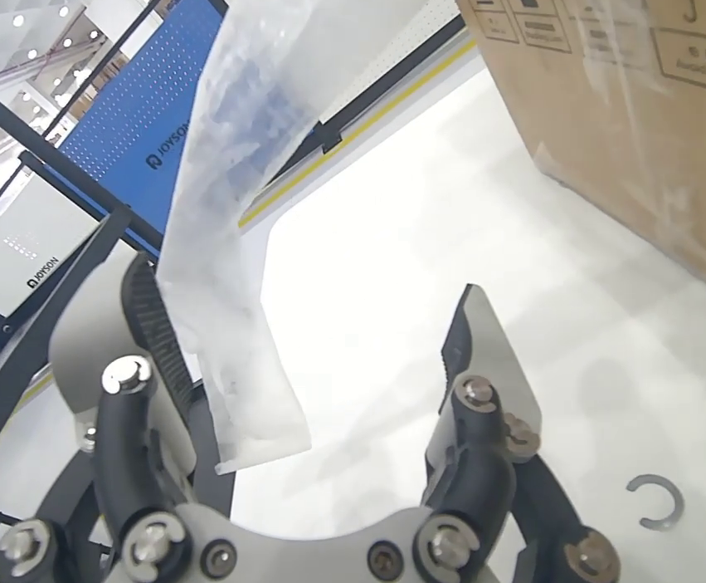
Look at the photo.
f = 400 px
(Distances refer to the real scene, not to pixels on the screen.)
line length the spot at pixel x=684, y=281 to the spot at pixel x=533, y=270 - 7 cm.
the spot at pixel x=397, y=482 camera range - 21 cm.
the spot at pixel x=135, y=434/the spot at pixel x=628, y=246 farther from lens - The spot at pixel x=628, y=246.
the spot at pixel x=533, y=270 depth - 24 cm.
